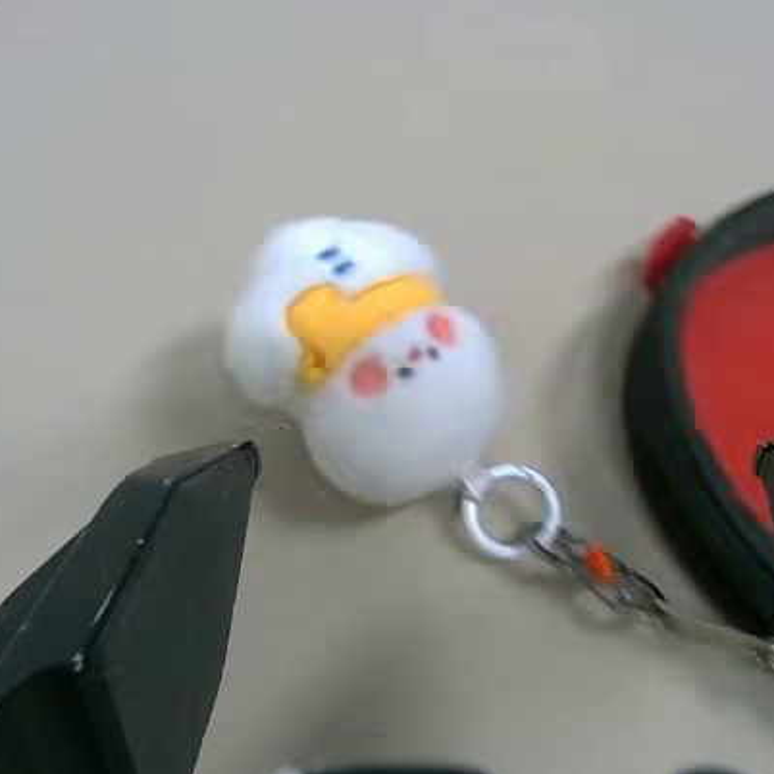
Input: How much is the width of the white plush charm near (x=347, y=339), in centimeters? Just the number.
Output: 4.5
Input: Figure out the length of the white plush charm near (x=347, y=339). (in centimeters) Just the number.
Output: 7.2
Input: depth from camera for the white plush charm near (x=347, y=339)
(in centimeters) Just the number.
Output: 16.3
